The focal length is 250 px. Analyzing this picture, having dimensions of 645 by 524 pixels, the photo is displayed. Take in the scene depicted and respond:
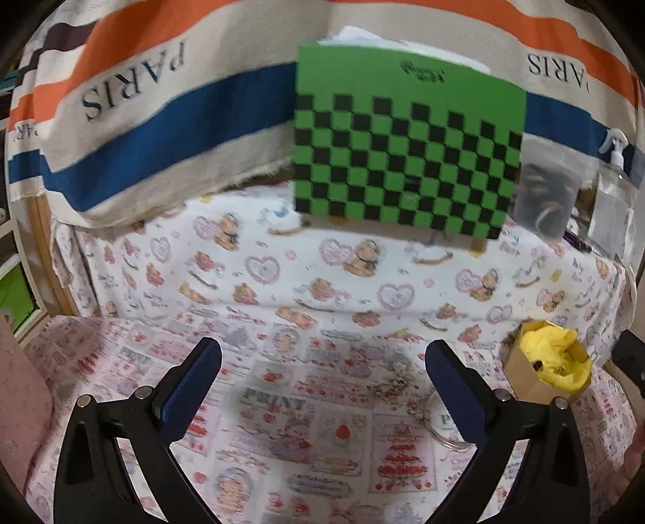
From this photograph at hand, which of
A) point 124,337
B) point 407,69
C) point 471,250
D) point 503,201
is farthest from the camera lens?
point 124,337

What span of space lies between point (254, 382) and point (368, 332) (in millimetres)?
136

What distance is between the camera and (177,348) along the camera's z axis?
228 mm

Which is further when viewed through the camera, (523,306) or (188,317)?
(188,317)

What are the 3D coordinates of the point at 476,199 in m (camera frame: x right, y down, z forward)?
(0.117, -0.053, 0.155)

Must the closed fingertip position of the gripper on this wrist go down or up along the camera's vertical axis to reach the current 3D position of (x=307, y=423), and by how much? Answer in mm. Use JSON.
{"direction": "down", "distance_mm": 86}

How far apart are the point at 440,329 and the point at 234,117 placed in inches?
11.92

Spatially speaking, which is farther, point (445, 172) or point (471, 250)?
point (471, 250)

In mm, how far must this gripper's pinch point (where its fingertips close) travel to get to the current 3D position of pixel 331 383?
102

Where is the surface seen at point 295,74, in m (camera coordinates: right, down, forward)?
(-0.024, -0.183, 0.179)

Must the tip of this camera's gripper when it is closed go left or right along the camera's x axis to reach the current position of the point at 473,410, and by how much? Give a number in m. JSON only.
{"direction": "right", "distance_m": 0.051}

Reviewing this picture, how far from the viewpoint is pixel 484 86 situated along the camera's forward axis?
108mm

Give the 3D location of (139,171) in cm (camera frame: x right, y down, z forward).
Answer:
(-17.8, -9.6, 18.1)

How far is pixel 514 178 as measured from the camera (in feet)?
0.454

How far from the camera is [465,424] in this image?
63mm

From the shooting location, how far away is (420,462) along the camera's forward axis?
13.6 cm

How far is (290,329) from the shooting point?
0.266 metres

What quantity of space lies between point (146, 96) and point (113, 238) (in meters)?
0.214

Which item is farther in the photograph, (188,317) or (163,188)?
(188,317)

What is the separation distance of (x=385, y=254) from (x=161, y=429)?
20.2 centimetres

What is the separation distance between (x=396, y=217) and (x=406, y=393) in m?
0.157

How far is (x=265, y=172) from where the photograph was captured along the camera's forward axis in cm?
23.8

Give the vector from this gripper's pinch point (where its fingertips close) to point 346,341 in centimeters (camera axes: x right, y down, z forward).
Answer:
(2.7, 4.2, 12.3)

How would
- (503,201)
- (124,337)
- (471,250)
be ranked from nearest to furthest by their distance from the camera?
(503,201), (471,250), (124,337)

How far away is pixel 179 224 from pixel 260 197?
0.094 metres

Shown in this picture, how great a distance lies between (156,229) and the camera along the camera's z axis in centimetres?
23.5

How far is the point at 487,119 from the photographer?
0.121m
